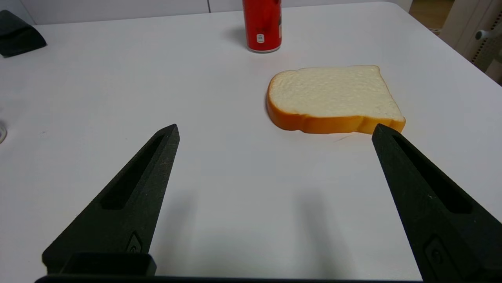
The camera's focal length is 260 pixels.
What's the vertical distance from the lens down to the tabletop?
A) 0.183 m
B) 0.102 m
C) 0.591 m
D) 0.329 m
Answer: A) 0.183 m
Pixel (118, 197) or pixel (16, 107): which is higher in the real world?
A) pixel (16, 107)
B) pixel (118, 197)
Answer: B) pixel (118, 197)
